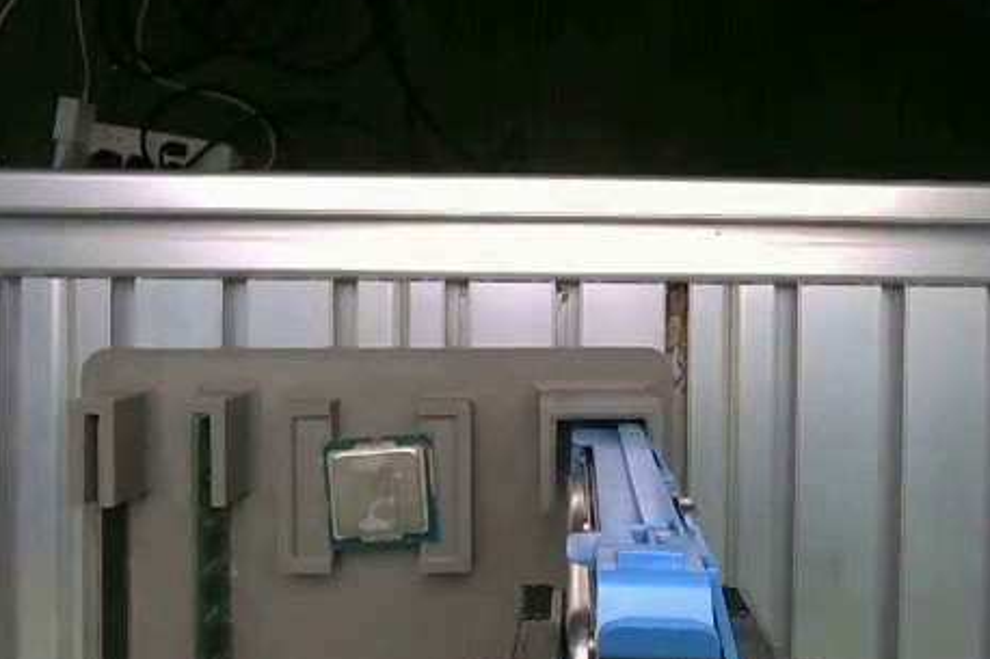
**Question:** Does hugging the left side of the frame give more or less clearance from the disk than hugging the right side?
**Answer:** More.

**Question:** Would it be false to say the disk is to the right of the processor chip seen at column 379, row 495 from the camera's view?
**Answer:** No.

**Question:** Camera's view: is rightward or leftward the way to push the power strip so it ends up touching the processor chip seen at column 379, row 495?
**Answer:** Rightward.

**Question:** Suppose you list the objects from nearest to farthest relative to the camera. Is the power strip listed later than the processor chip seen at column 379, row 495?
**Answer:** Yes.

**Question:** If the power strip slid sideways at a constant speed, which way, left or right, would get it out of the photo later?
**Answer:** Right.

